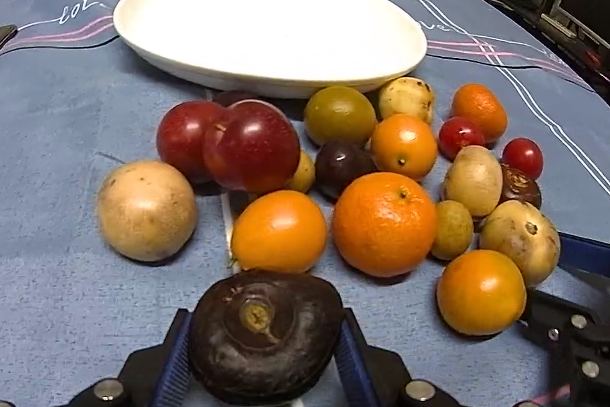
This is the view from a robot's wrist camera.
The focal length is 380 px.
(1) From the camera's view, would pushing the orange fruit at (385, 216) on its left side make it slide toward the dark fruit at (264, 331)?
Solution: no
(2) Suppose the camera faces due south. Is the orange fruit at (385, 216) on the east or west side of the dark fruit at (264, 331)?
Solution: west
